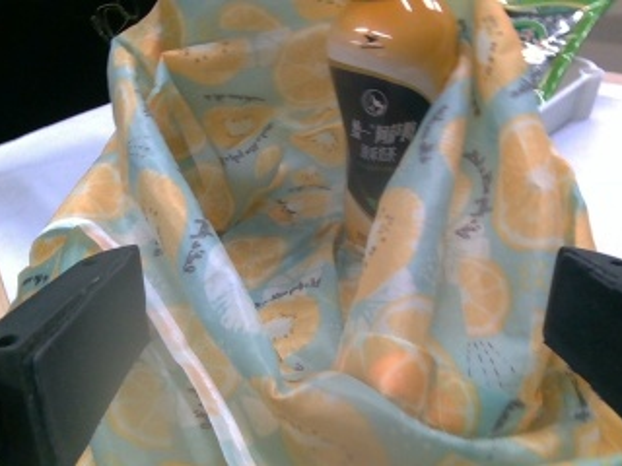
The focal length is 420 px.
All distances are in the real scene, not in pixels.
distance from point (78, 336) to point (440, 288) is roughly 122 millimeters
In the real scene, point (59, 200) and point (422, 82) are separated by 338 millimeters, point to point.
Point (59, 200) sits 376 millimeters from the camera.
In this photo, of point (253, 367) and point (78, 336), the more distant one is point (253, 367).
